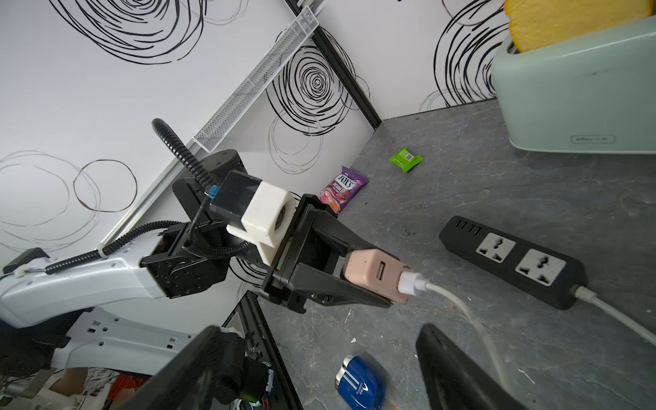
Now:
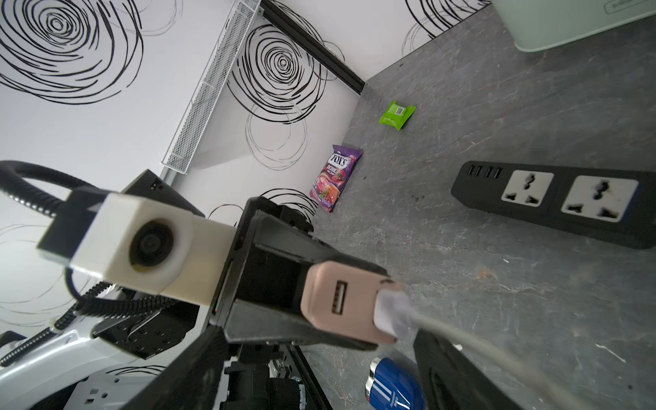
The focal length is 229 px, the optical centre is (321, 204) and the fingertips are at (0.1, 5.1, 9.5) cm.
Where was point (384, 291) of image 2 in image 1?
[405, 272]
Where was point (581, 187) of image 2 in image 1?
[531, 257]
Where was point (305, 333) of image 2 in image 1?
[349, 290]
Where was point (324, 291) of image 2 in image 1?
[374, 265]
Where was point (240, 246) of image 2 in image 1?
[296, 227]
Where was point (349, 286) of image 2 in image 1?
[386, 265]
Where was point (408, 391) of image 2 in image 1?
[372, 384]
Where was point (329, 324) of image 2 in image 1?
[374, 284]
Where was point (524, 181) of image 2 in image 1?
[495, 242]
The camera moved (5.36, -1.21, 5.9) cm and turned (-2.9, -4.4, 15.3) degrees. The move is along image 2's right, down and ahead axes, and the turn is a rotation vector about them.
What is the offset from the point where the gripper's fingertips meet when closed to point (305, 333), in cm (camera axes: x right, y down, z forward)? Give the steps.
Same point in image 1: (349, 290)
Lens distortion: small
Corrected for the turn = (349, 290) rotated by (2.9, 4.4, -15.3) degrees = (387, 266)
Parallax in x = 387 - 305 = 82 px
Pixels from centre = 387 - 321 = 66 px
Depth = (focal length × move right - pixels from centre × move ahead) / parallax = (229 × 5.36 - 66 × 5.9) / 82 = (1227.44 - 389.4) / 82 = 838.04 / 82 = 10.2 cm
Right of the camera ≈ -0.7 cm
Down from the camera ≈ 5.3 cm
Offset = (right, down, depth) - fingertips = (-0.7, 5.3, 10.2) - (0.1, 5.1, 9.5) = (-0.8, 0.2, 0.7) cm
Between the fingers? maybe
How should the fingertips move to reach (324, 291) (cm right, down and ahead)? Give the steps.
Same point in image 1: (374, 265)
Lens distortion: small
Corrected for the turn = (374, 265) rotated by (2.9, 4.4, -15.3) degrees = (405, 236)
Parallax in x = 405 - 324 = 81 px
Pixels from centre = 405 - 321 = 84 px
Depth = (focal length × move right - pixels from centre × move ahead) / parallax = (229 × 5.36 - 84 × 5.9) / 81 = (1227.44 - 495.6) / 81 = 731.84 / 81 = 9.0 cm
Right of the camera ≈ 0.1 cm
Down from the camera ≈ 3.2 cm
Offset = (right, down, depth) - fingertips = (0.1, 3.2, 9.0) - (0.1, 5.1, 9.5) = (0.0, -1.9, -0.5) cm
Between the fingers? no
